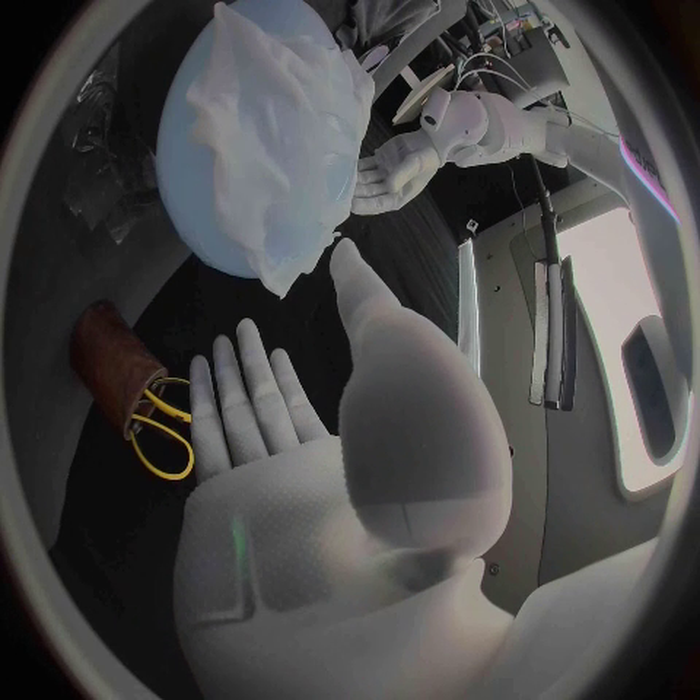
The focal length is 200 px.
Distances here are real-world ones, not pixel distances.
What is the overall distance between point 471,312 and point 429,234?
2.619 ft

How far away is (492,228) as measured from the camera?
82.12 inches

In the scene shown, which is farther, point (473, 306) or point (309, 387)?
point (473, 306)

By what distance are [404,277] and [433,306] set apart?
1.376 ft

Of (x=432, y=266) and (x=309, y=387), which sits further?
(x=432, y=266)

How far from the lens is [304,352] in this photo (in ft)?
2.411

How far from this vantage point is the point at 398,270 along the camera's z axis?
1264 millimetres

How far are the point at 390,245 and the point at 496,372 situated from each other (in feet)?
3.996

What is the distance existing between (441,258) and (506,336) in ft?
2.995

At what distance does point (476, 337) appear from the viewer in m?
1.680

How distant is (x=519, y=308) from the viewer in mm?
1399

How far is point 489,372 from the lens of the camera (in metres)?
1.433

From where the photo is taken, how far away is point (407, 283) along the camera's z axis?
131.4 cm

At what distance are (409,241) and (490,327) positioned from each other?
1041 millimetres

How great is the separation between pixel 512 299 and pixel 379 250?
1.463 metres

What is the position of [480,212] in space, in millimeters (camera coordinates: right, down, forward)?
(1819, -1473, 2043)

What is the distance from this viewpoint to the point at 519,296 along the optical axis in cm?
143.4

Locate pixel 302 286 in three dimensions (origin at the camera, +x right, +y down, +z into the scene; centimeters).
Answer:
(-17.1, -20.2, 77.4)

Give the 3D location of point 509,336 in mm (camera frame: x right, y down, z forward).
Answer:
(1467, -92, 1399)

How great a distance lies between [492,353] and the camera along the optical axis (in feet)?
4.854
